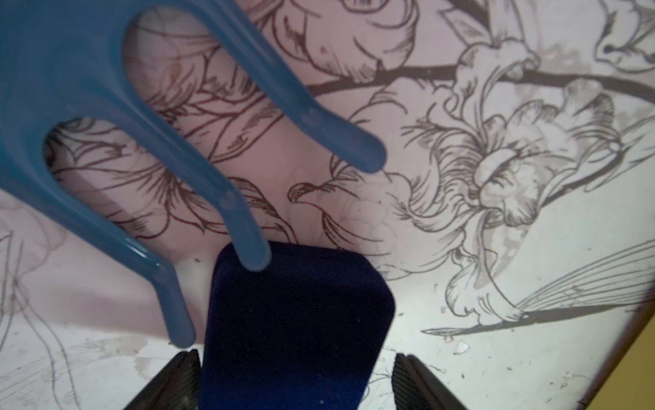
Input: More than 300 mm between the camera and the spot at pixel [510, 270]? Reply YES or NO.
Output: NO.
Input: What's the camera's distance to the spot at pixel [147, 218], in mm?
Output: 81 mm.
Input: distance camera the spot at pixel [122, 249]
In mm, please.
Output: 77 mm.
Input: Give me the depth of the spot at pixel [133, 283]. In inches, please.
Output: 3.4 in.
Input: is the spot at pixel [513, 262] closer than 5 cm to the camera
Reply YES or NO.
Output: NO.
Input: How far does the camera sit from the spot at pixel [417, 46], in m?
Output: 0.084 m.
